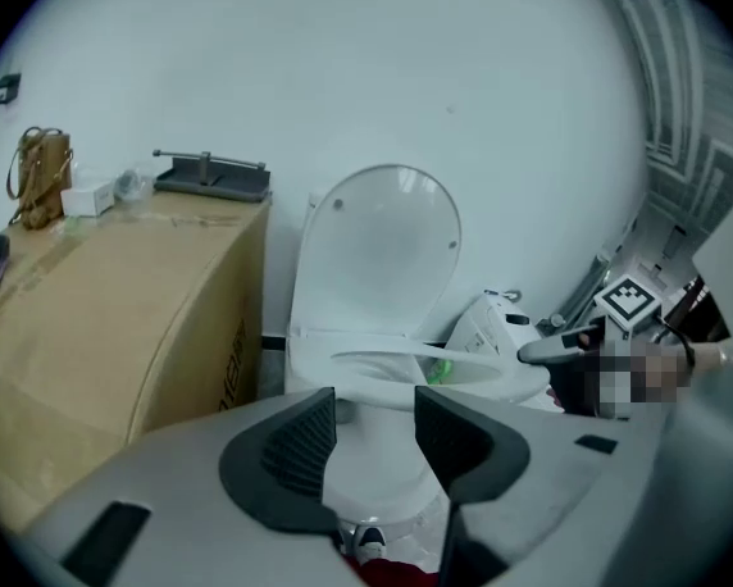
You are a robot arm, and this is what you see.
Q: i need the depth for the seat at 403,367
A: 49.2 centimetres
